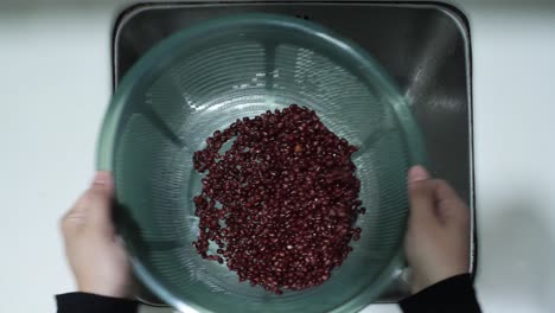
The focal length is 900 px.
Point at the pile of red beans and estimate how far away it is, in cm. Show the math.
Position in the image: (279, 199)
Edges: (274, 112), (281, 292)
Apparent span = sqrt((281 - 274)**2 + (292 - 112)**2) = 180 px
True span ~ 16.0 cm
Depth = focal length * true span / apparent span = 900 * 16.0 / 180 = 80.0 cm
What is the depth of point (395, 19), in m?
0.812
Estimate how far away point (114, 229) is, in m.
0.728
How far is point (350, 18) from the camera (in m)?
0.817
